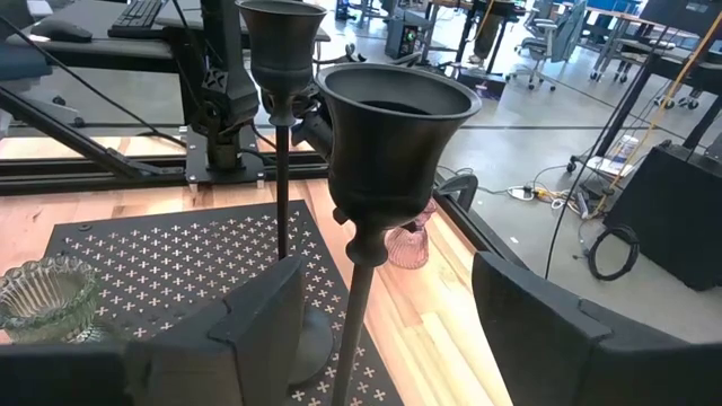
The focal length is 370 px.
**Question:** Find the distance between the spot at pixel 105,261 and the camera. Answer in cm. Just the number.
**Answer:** 28.4

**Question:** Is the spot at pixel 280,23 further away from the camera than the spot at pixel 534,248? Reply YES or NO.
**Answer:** NO

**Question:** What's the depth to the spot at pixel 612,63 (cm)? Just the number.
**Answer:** 587.7

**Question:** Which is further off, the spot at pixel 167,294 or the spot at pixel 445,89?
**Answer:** spot at pixel 167,294

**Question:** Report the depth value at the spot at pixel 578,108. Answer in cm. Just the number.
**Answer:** 432.9

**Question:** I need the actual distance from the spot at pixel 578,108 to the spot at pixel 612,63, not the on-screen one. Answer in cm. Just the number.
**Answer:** 243.7

